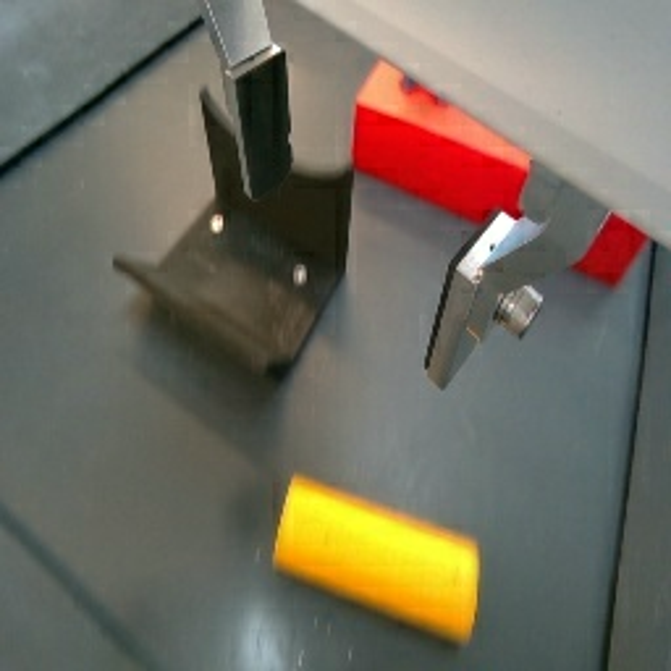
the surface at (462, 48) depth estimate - 6.7 cm.
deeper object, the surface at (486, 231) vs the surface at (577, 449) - The surface at (577, 449).
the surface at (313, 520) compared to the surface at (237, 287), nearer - The surface at (313, 520).
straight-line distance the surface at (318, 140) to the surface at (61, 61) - 24.5 cm.
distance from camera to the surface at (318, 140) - 38.7 cm.
